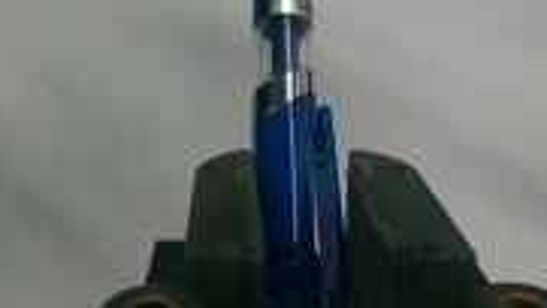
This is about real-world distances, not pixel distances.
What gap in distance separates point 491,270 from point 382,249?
12.5 centimetres

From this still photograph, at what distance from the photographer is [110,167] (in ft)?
0.713

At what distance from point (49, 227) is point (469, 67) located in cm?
15.8

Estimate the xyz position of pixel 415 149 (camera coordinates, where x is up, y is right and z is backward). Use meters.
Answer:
(0.001, 0.047, -0.220)

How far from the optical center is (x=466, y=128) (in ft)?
0.741

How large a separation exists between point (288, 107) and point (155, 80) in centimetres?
15.8

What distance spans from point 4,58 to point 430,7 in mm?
172

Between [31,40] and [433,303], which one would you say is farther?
[31,40]

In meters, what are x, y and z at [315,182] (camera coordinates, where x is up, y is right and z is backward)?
(-0.004, 0.006, -0.093)

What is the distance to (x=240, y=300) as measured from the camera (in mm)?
71

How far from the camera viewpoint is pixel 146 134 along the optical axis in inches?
8.95

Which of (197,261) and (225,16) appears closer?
(197,261)

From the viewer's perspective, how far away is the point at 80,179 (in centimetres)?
21.4

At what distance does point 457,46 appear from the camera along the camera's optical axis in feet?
0.831

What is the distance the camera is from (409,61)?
0.814ft

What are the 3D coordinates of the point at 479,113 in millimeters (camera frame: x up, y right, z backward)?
(14, 70, -230)

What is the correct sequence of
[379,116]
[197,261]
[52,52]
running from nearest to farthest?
[197,261] < [379,116] < [52,52]

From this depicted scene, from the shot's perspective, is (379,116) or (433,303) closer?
(433,303)

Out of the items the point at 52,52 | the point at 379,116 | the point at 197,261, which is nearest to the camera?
the point at 197,261

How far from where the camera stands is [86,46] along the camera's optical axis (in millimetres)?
259

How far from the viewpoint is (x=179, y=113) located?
9.20 inches

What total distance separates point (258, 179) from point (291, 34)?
0.024 metres

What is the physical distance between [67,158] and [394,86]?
0.387 ft
